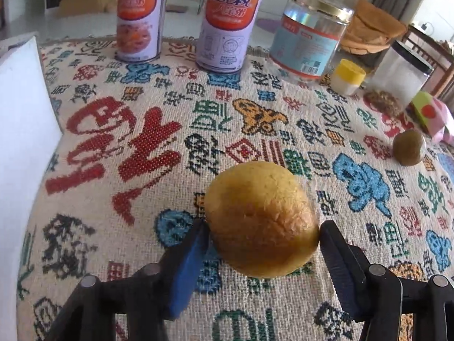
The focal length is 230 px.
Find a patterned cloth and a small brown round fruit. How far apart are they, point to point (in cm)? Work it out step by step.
Patterned cloth: pixel (149, 133), depth ≈ 18.1 cm
Small brown round fruit: pixel (261, 217), depth ≈ 10.5 cm
Offset across the image ≈ 10.9 cm
Depth offset = 18.1 - 10.5 = 7.6 cm
Distance = √(offset across the image² + depth offset²) = √(10.9² + 7.6²) = 13.3 cm
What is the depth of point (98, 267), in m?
0.106
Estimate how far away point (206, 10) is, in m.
0.211
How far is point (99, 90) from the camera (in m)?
0.192
